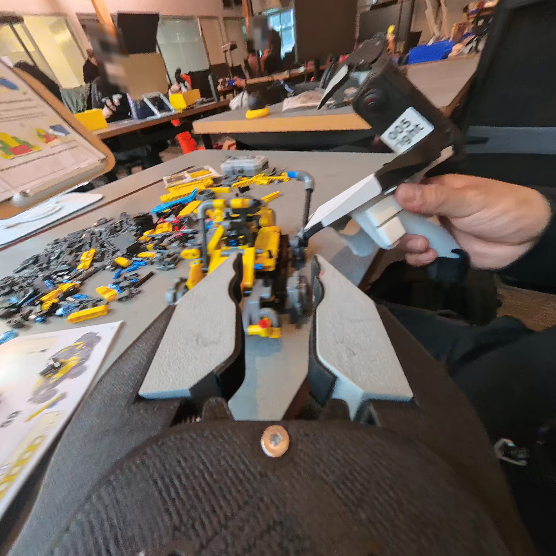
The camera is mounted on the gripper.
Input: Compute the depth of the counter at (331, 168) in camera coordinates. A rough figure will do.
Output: ~51 centimetres
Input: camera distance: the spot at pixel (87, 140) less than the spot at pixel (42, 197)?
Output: no
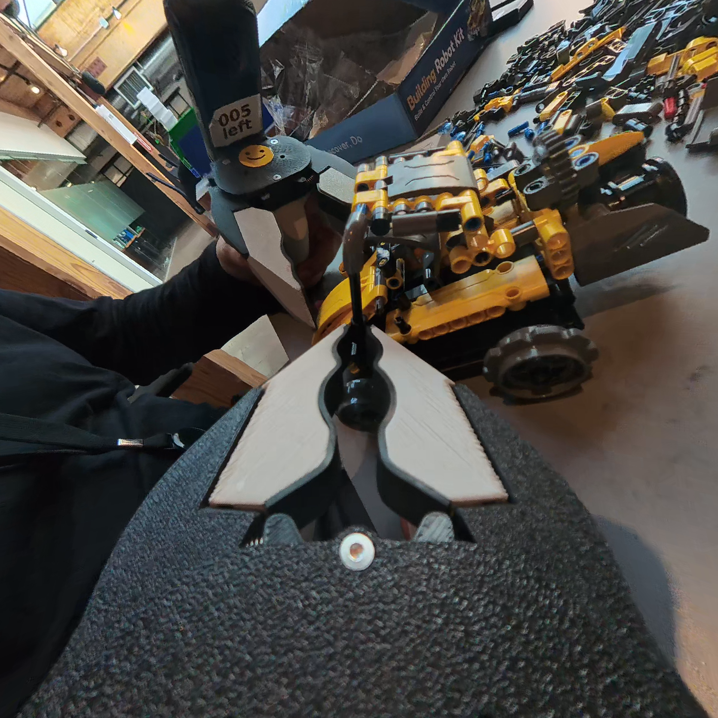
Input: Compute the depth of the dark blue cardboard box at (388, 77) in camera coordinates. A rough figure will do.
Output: ~37 centimetres
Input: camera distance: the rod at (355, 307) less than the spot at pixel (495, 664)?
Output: no
